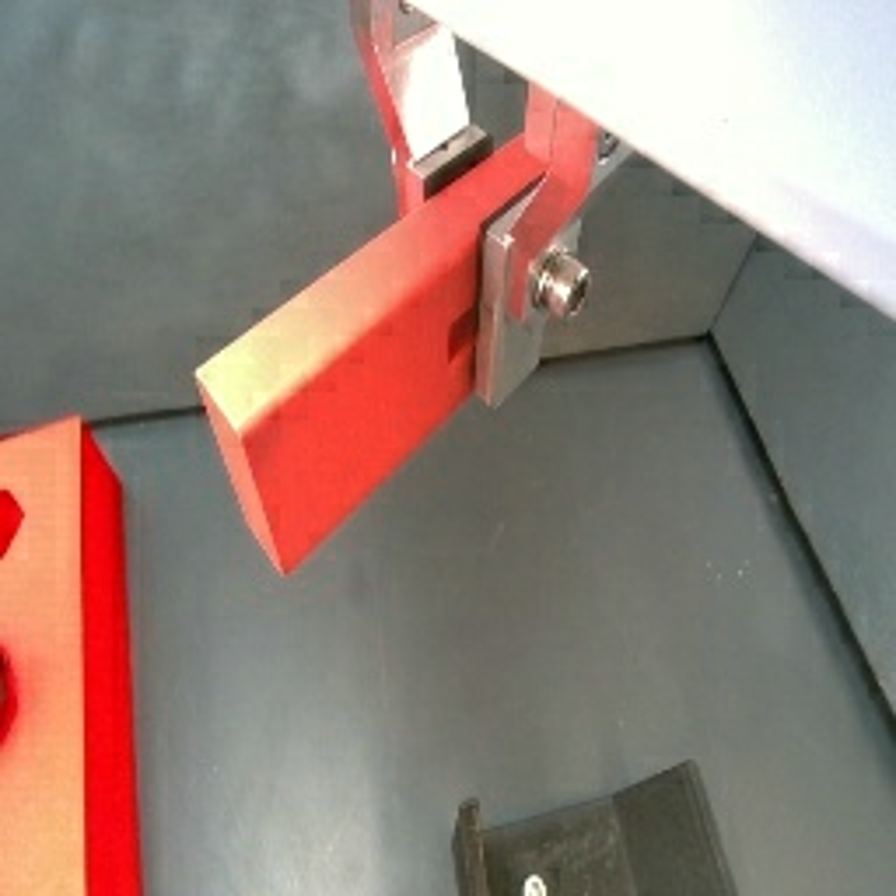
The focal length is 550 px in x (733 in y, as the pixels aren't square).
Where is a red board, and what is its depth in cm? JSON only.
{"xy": [323, 400], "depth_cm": 10.9}
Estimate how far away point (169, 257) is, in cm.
33.2
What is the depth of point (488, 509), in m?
0.328
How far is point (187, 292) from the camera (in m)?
0.337
